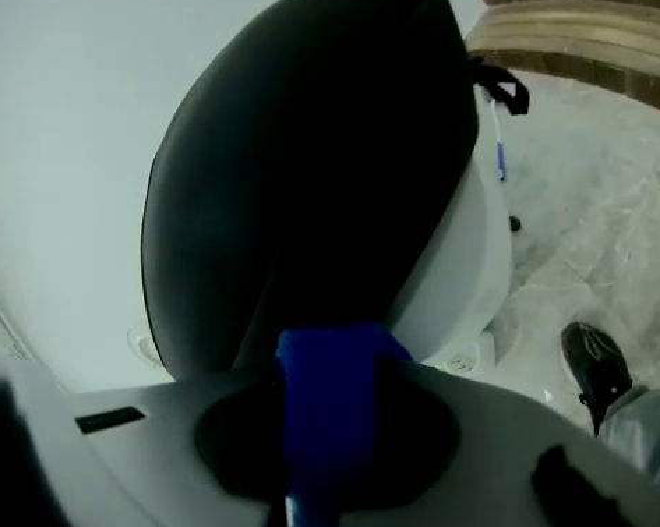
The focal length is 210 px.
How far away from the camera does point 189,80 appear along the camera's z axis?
466 millimetres

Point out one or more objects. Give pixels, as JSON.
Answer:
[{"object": "blue cloth", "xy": [330, 421]}, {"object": "black backpack", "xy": [299, 169]}]

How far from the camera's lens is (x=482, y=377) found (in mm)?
436

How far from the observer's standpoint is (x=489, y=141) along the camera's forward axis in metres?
0.604

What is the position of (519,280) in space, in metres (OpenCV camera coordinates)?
(0.522, 0.055, 0.461)

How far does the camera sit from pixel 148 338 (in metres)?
0.600

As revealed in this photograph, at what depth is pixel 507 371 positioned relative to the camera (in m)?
0.422

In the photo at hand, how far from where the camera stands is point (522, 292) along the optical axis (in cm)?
45.2

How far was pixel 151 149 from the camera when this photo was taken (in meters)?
0.575

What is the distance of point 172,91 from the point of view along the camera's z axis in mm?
470
